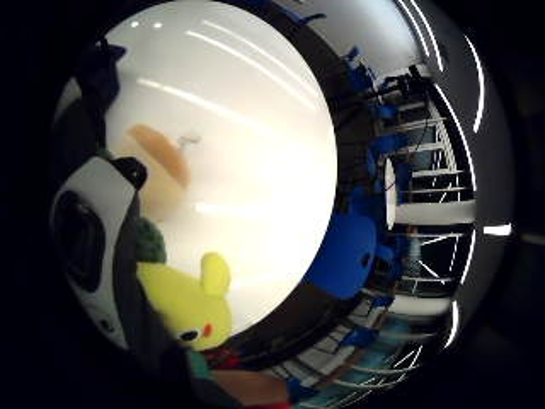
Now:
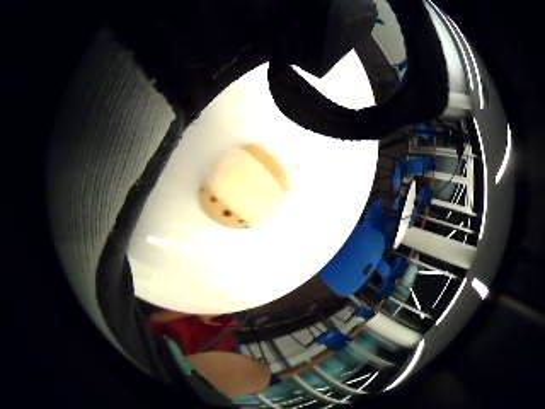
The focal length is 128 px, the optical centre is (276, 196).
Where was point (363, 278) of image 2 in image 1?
[365, 269]
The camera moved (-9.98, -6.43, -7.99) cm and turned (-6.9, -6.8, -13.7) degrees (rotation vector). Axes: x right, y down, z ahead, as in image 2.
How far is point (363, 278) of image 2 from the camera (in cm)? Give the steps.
Match in image 1: (365, 269)
Lens distortion: too large to triangulate
Estimated depth ≈ 51.2 cm
